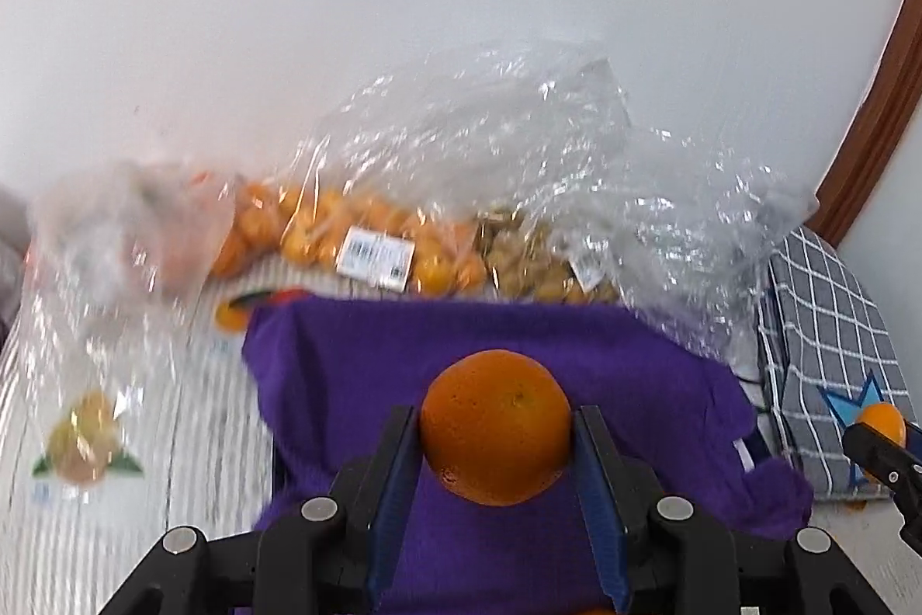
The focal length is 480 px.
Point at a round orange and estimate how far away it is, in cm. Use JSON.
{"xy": [496, 415], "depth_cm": 10.8}
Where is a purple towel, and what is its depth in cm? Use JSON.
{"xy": [332, 366], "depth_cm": 29.5}
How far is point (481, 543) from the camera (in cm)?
24.3
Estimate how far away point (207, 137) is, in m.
0.362
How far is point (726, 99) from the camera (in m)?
0.468
